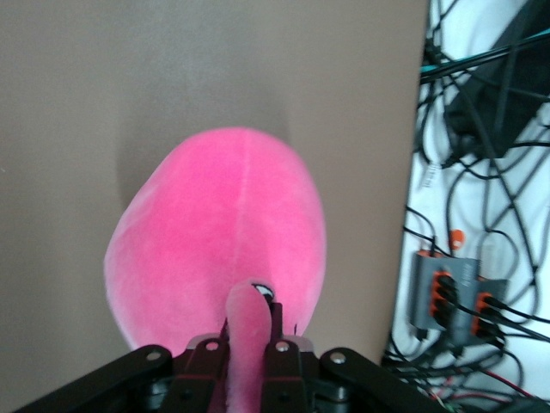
How far does the camera sit from pixel (536,133)?
About 41.0 cm.

What is the depth value of pixel (528,88)?
About 35.5 cm.

Pixel (383,234) is how far from pixel (536,133)?
Roughly 23.9 cm in a straight line.

In this image, is pixel (383,234) over 20 cm away from the camera? (yes/no)
yes

Identify the one closer to the camera: pixel (112,280) or pixel (510,184).
Pixel (112,280), I think.

For this image, determine the depth of pixel (233,370).
Close to 11.2 cm.

